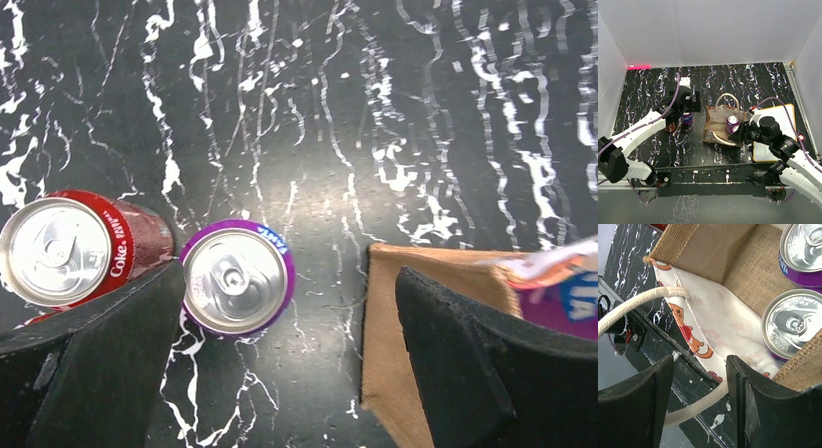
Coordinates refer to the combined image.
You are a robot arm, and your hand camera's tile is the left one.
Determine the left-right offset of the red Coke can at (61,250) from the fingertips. left: 11.1 cm
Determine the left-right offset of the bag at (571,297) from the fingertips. right: 18.8 cm
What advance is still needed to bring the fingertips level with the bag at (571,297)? 3.9 cm
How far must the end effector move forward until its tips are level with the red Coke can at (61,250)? 2.3 cm
